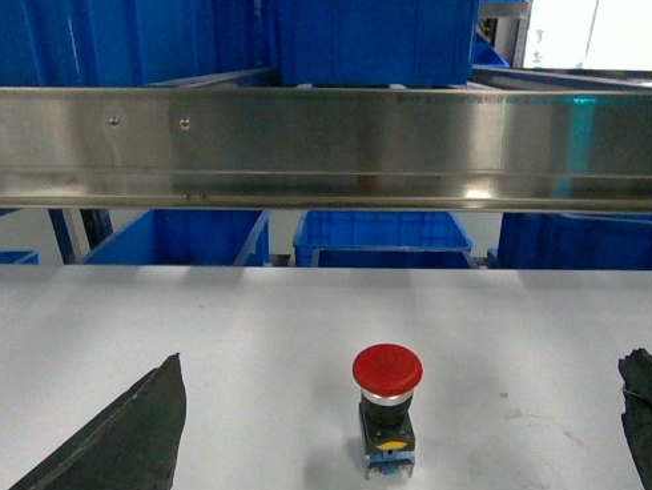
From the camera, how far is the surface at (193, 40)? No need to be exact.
72 cm
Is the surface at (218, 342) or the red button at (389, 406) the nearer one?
the red button at (389, 406)
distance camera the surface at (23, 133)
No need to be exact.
43 cm
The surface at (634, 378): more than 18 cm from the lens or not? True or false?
false
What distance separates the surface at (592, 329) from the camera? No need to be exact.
43 cm
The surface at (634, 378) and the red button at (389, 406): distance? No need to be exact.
20 cm
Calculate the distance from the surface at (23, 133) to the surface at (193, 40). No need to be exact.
35 cm
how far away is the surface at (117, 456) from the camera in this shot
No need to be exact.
8 cm
